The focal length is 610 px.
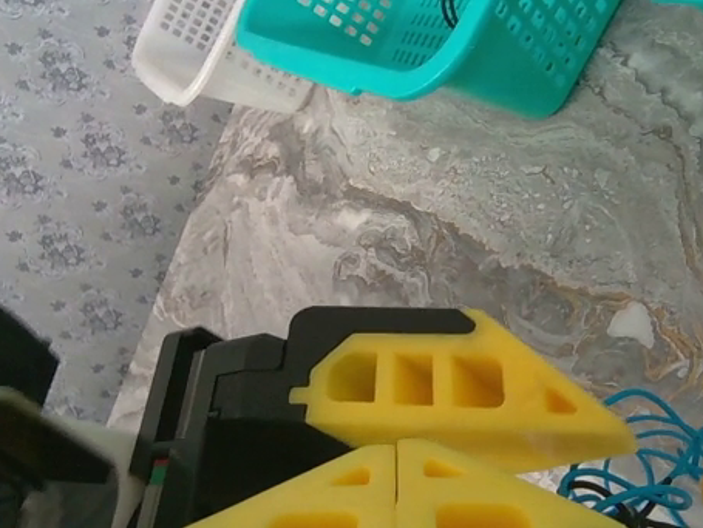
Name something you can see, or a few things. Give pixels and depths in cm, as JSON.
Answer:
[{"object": "marbled table cloth", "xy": [587, 213], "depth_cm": 28.5}]

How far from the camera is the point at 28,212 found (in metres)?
0.636

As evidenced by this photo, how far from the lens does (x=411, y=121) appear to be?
1.363 feet

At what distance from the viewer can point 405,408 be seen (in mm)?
118

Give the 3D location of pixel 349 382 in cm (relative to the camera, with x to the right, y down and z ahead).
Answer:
(0.0, 2.5, 12.8)

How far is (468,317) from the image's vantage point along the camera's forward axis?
127 mm

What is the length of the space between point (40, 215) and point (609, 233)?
57.8cm

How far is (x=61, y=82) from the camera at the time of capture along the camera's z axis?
630 mm

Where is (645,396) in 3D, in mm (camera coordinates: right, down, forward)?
(119, 54, 239)

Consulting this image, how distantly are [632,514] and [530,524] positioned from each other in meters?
0.177

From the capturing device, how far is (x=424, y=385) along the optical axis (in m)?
0.128

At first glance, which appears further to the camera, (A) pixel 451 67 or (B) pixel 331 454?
(A) pixel 451 67

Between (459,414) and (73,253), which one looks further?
(73,253)

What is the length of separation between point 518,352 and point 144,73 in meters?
0.557

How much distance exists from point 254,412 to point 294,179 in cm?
40.7

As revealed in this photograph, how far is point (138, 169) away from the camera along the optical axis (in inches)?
27.10

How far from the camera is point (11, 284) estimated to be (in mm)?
640

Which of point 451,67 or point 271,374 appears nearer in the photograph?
point 271,374
